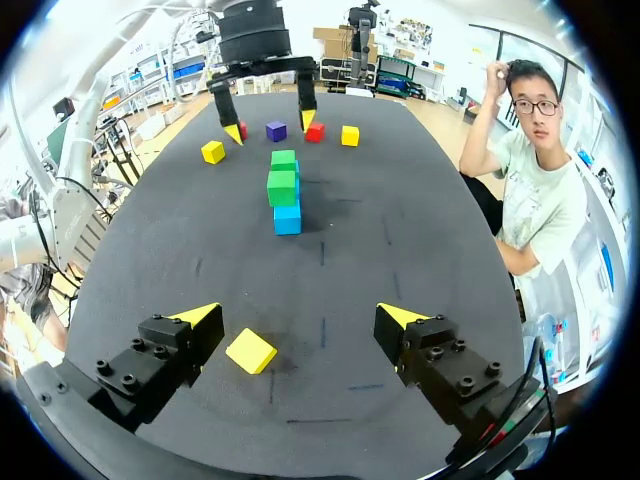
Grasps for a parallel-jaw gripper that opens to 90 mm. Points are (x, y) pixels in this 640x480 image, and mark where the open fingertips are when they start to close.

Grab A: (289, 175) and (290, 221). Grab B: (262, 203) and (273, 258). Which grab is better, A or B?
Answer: A

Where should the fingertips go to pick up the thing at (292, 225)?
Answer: [[261, 202], [308, 200]]

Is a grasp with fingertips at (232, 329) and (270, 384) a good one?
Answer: Yes

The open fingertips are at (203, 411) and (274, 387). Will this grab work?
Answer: No

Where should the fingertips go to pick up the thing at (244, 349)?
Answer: [[233, 335], [278, 369]]

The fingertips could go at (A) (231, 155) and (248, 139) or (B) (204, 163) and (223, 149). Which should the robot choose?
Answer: B

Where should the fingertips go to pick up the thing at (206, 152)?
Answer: [[200, 162], [228, 148]]

